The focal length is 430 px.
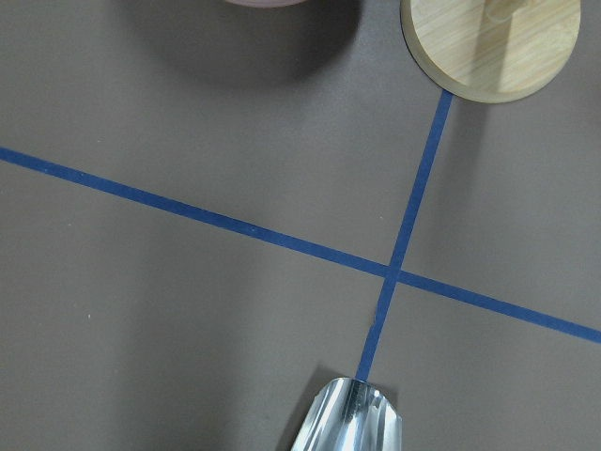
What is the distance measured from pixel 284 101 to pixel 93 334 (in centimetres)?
23.8

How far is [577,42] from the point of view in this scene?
1.218 feet

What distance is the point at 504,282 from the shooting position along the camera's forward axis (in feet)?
1.176

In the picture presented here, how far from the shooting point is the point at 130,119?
34.7 centimetres

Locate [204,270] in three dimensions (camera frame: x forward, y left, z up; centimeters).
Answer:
(34.6, 7.8, -3.7)

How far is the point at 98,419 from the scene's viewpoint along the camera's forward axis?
1.105ft

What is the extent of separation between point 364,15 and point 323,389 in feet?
1.002

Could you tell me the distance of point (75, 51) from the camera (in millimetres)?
347

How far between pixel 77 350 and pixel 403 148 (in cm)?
30.5

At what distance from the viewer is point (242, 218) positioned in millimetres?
349

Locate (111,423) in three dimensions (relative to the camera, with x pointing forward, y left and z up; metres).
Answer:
(0.337, 0.148, -0.155)

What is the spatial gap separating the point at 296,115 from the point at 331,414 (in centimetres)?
23.8

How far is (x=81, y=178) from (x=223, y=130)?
0.389ft

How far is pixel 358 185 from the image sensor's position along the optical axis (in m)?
0.355

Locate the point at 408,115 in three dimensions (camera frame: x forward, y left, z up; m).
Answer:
(0.360, -0.088, 0.090)

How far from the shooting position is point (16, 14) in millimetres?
346

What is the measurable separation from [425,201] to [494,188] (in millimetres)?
59

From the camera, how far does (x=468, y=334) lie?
35.5cm

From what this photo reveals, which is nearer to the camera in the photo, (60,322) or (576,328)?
(60,322)
